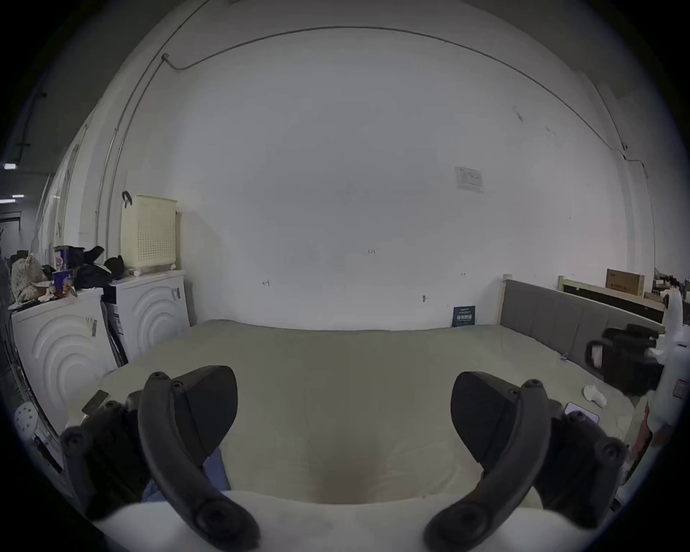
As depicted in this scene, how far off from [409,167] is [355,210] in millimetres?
436

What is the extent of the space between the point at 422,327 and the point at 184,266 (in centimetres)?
172.2

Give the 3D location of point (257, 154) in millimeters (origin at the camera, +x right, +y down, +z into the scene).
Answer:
(-579, -803, 1103)

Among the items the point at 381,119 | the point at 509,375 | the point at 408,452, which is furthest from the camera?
the point at 381,119

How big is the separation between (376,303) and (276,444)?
0.94 metres

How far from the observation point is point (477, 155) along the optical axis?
3.447 ft

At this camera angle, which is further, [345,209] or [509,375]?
[345,209]

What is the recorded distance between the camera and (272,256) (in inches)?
46.51

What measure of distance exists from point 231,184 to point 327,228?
0.73 metres

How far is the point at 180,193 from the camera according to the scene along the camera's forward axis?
1.14 meters

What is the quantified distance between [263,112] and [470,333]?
1990 millimetres

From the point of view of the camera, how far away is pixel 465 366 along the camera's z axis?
27.77 inches

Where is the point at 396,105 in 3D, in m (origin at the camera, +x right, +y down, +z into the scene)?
(0.344, -1.157, 1.028)

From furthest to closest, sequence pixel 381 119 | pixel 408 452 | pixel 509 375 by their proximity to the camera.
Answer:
pixel 381 119 > pixel 509 375 > pixel 408 452

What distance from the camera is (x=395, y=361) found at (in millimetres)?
798

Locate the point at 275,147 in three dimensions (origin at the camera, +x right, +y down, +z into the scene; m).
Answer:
(-0.449, -0.835, 1.096)

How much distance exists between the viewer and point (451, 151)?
1.06 m

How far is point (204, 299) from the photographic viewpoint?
1226mm

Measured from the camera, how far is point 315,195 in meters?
1.13

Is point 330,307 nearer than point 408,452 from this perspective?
No

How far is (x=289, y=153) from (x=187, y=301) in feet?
4.19

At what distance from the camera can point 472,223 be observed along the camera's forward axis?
1.12m
